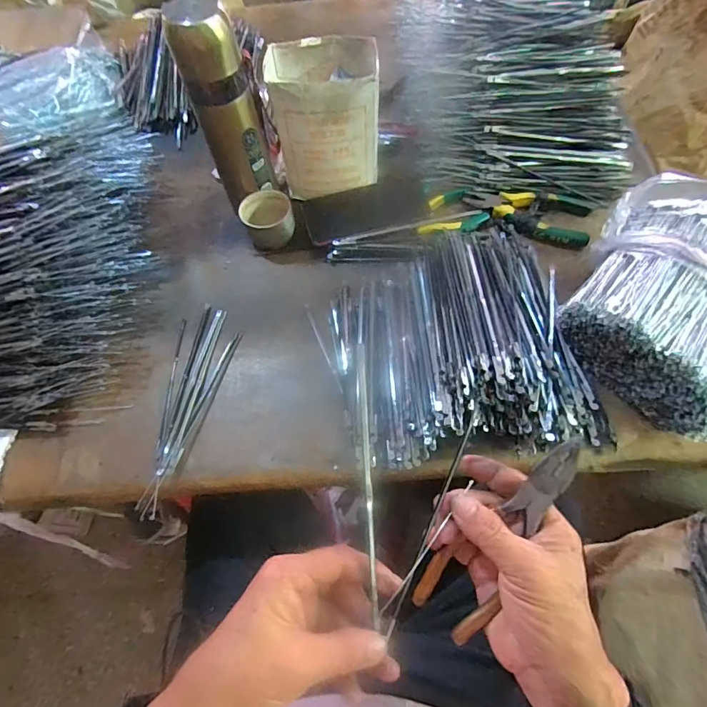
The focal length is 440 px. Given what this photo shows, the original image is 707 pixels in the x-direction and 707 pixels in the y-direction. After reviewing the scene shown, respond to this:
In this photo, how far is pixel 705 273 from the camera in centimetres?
39.9

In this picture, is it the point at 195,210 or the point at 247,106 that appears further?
the point at 195,210

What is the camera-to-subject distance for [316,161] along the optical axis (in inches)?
20.69

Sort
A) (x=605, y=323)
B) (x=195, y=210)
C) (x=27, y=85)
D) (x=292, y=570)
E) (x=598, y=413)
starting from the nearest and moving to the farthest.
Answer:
(x=292, y=570)
(x=605, y=323)
(x=598, y=413)
(x=195, y=210)
(x=27, y=85)

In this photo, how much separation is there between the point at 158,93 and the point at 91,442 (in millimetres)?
517

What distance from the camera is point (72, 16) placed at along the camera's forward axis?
91.1 centimetres

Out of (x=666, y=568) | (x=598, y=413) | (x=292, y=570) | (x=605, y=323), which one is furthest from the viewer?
(x=666, y=568)

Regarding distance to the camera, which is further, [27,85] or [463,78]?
[27,85]

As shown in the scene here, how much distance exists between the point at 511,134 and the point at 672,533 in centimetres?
52.1

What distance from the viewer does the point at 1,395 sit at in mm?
451

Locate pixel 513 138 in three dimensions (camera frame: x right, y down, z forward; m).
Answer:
(0.204, -0.273, 0.556)

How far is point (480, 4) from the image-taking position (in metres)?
0.533

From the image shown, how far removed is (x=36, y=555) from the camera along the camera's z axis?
101.8cm

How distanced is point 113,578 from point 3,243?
799 millimetres

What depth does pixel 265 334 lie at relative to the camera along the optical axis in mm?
504

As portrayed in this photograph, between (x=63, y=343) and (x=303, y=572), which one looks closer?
(x=303, y=572)

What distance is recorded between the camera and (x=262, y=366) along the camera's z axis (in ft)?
1.592

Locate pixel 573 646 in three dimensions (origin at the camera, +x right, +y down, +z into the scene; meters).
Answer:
(0.122, 0.162, 0.242)

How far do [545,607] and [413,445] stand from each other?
18.0cm

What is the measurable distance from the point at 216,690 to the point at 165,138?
0.690m

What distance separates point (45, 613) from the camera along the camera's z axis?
95.0 cm

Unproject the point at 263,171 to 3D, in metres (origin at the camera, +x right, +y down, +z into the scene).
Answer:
(-0.108, -0.220, 0.527)

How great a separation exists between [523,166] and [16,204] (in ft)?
1.900
